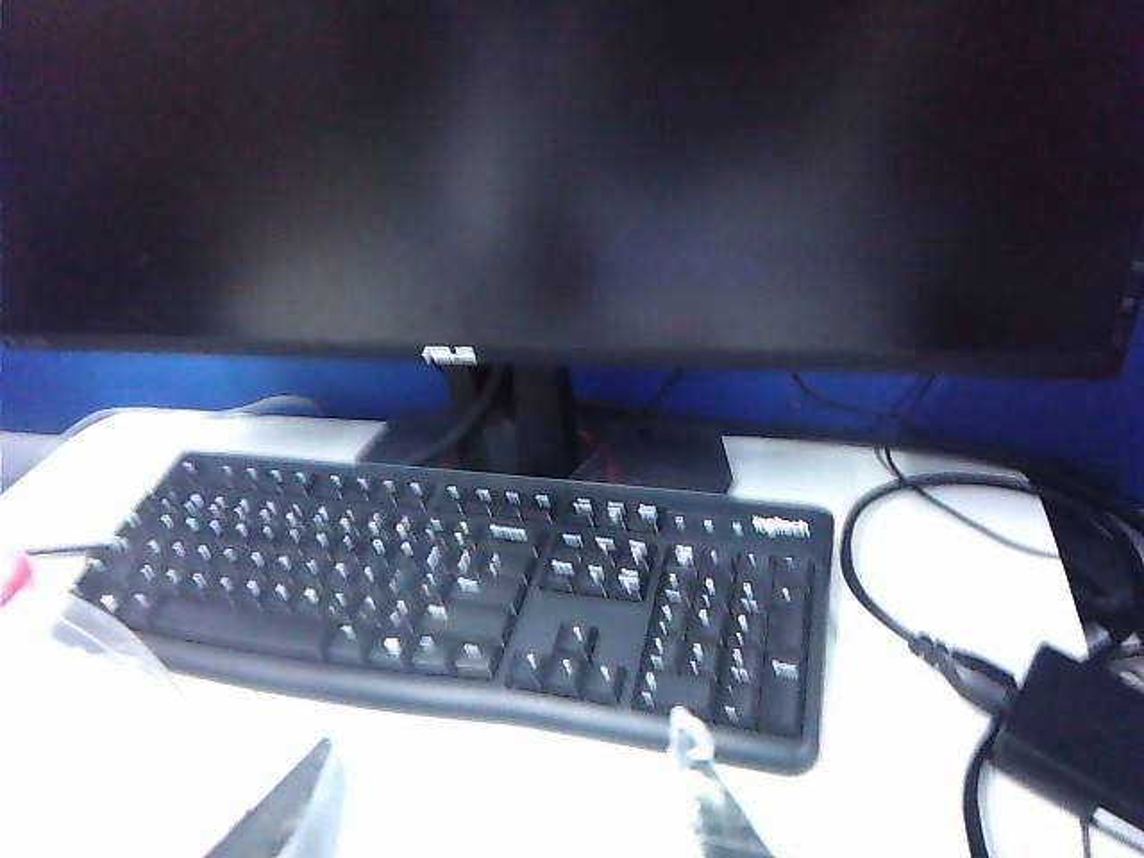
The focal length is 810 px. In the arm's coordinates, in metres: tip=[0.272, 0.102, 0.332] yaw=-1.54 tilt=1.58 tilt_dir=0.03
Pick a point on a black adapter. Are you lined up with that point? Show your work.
Black adapter: at (1073, 714)
Spot straight below the gripper: below the picture
Gap right in the picture ≈ 0.180 m
Gap up in the picture ≈ 0.170 m
Picture right, in the arm's axes = (cos(yaw), sin(yaw)) = (cos(-1.54), sin(-1.54)) = (0.031, -1.000)
Picture up, in the arm's axes = (-sin(yaw), cos(yaw)) = (1.000, 0.031)
Move = gap right × picture right + gap up × picture up = 0.180 × (0.031, -1.000) + 0.170 × (1.000, 0.031) = (0.176, -0.175) m
Goal = tip + move = (0.272, 0.102) + (0.176, -0.175) = (0.448, -0.073) m
Length of the move = √(0.176² + (-0.175)²) = 0.248 m
Lined up (within 0.02 m)? 0.248 ≥ 0.02, so no
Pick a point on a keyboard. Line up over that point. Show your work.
Keyboard: at (465, 590)
Spot straight below the gripper: below the picture
Gap right in the picture ≈ -0.090 m
Gap up in the picture ≈ 0.265 m
Picture right, in the arm's axes = (cos(yaw), sin(yaw)) = (cos(-1.54), sin(-1.54)) = (0.031, -1.000)
Picture up, in the arm's axes = (-sin(yaw), cos(yaw)) = (1.000, 0.031)
Move = gap right × picture right + gap up × picture up = -0.090 × (0.031, -1.000) + 0.265 × (1.000, 0.031) = (0.262, 0.098) m
Goal = tip + move = (0.272, 0.102) + (0.262, 0.098) = (0.534, 0.200) m
Length of the move = √(0.262² + 0.098²) = 0.280 m
Already lined up (within 0.02 m)? 0.280 ≥ 0.02, so no
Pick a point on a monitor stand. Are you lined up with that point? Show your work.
Monitor stand: at (537, 431)
Spot straight below the gripper: below the picture
Gap right in the picture ≈ -0.050 m
Gap up in the picture ≈ 0.357 m
Picture right, in the arm's axes = (cos(yaw), sin(yaw)) = (cos(-1.54), sin(-1.54)) = (0.031, -1.000)
Picture up, in the arm's axes = (-sin(yaw), cos(yaw)) = (1.000, 0.031)
Move = gap right × picture right + gap up × picture up = -0.050 × (0.031, -1.000) + 0.357 × (1.000, 0.031) = (0.355, 0.061) m
Goal = tip + move = (0.272, 0.102) + (0.355, 0.061) = (0.627, 0.163) m
Length of the move = √(0.355² + 0.061²) = 0.360 m
Lined up (within 0.02 m)? 0.360 ≥ 0.02, so no
